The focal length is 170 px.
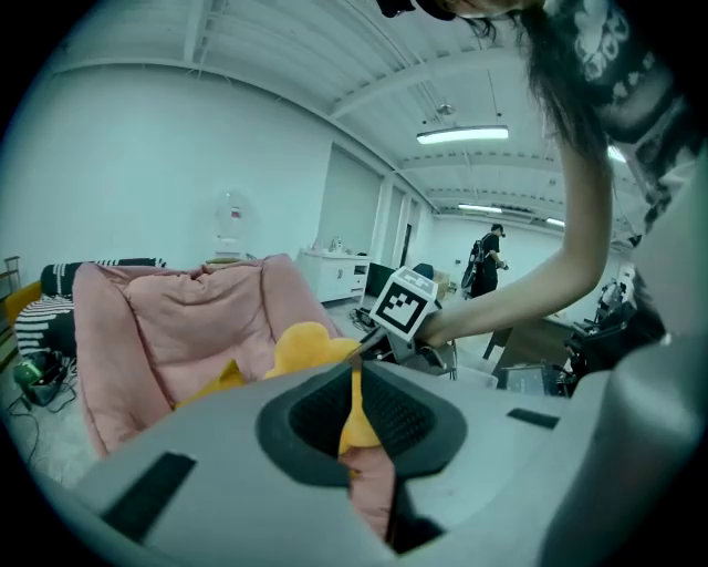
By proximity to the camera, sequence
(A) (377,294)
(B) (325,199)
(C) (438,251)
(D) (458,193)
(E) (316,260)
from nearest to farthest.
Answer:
(E) (316,260) → (B) (325,199) → (A) (377,294) → (D) (458,193) → (C) (438,251)

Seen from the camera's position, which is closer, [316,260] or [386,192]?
[316,260]

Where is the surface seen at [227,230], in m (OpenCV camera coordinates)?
(-1.245, -0.505, 1.358)

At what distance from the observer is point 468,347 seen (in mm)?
1716

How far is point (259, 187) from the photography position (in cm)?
159.9

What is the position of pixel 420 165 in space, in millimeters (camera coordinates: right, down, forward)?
(1306, -2303, 2750)

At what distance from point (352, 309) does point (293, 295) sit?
6.467 feet

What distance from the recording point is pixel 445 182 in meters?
3.42

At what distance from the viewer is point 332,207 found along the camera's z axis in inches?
98.93

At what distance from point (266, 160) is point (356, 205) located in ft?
5.71

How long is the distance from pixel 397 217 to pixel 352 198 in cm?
171.8

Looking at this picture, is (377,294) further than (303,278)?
Yes

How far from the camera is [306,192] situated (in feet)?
6.73

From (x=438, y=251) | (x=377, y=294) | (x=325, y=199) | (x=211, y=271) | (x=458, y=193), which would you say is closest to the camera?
(x=211, y=271)

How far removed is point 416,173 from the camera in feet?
11.00

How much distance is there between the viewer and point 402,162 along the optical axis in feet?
9.83

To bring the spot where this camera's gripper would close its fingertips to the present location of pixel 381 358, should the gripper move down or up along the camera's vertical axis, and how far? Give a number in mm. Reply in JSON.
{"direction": "down", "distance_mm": 64}

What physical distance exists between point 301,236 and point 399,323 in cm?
223.8

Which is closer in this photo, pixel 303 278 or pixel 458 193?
pixel 303 278

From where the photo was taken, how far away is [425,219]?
4.71 meters

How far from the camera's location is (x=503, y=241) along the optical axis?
366.6cm

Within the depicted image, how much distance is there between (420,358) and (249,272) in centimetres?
50.6

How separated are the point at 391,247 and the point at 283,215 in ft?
9.42

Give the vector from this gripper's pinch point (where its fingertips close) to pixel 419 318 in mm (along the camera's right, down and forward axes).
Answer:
(74, -8, 88)

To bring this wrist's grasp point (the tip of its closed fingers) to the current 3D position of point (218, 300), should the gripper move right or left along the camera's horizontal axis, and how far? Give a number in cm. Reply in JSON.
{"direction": "left", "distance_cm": 35.9}

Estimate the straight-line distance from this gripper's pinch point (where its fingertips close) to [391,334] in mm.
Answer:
117

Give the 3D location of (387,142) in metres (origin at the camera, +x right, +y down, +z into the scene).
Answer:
(0.594, -2.510, 2.426)
